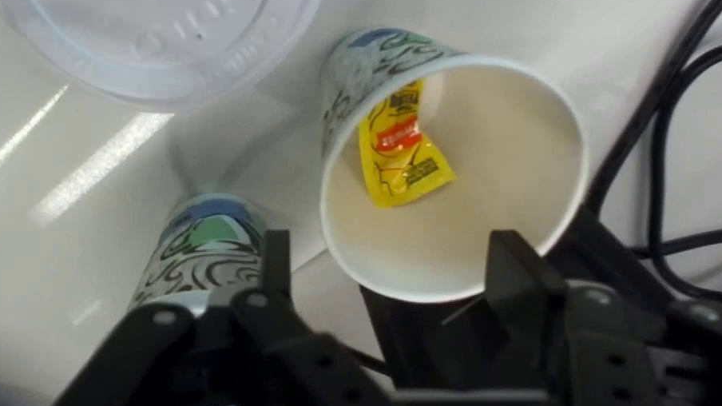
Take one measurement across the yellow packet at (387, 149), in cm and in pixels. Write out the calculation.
True size ~ 3.0 cm
Opposite edges: (361, 159), (427, 136)
Size in the image = sqrt((427 - 361)**2 + (159 - 136)**2) = 70 px
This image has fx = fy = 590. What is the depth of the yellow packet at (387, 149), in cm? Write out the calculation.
Distance = focal length * true size / size in the image = 590 * 3.0 / 70 = 25.3 cm
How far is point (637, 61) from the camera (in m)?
0.29
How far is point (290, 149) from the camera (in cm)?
30.4
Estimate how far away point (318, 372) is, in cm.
9.3
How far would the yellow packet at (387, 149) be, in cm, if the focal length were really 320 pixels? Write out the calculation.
Distance = focal length * true size / size in the image = 320 * 3.0 / 70 = 13.7 cm
